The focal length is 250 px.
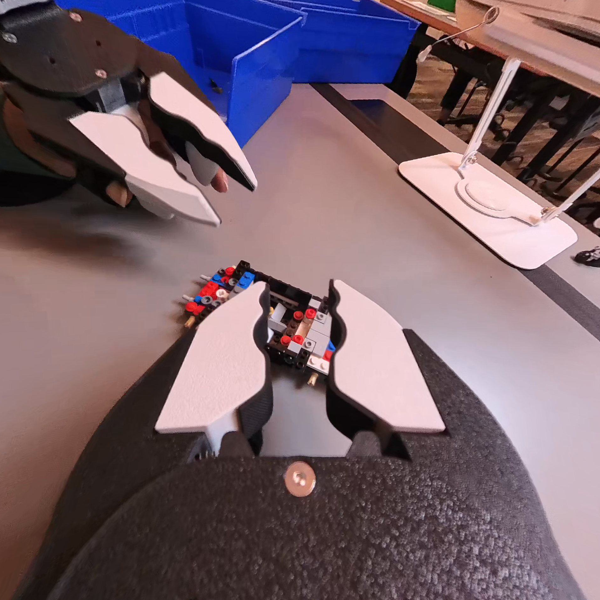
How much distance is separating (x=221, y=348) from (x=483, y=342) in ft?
0.793

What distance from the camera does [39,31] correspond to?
5.72 inches

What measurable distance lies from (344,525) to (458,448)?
0.107ft

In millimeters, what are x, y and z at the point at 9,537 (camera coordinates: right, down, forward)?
(-139, 113, 120)

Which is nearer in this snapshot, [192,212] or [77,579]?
[77,579]

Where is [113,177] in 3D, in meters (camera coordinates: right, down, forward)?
(-0.109, -0.071, 0.148)

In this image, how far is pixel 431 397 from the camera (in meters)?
0.069

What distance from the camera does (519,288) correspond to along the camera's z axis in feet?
0.912

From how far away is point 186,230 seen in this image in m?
0.247

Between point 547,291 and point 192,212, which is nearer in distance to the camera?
point 192,212

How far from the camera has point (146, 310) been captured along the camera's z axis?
0.641 feet

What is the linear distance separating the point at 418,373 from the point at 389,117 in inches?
22.36

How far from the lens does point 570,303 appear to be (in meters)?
0.277

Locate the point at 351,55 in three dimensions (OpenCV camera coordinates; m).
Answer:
(0.101, -0.484, 0.506)

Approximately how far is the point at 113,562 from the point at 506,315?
1.039 feet

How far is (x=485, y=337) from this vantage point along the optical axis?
9.19 inches

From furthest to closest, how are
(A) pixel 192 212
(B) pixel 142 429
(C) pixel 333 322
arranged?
(A) pixel 192 212, (C) pixel 333 322, (B) pixel 142 429

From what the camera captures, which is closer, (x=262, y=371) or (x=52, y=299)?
(x=262, y=371)

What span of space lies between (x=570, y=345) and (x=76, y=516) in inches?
14.15

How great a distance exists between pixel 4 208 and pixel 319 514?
1.135 feet

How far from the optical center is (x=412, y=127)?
0.478 meters

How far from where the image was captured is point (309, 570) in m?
0.039

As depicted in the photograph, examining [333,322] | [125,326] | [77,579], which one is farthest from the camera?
[125,326]
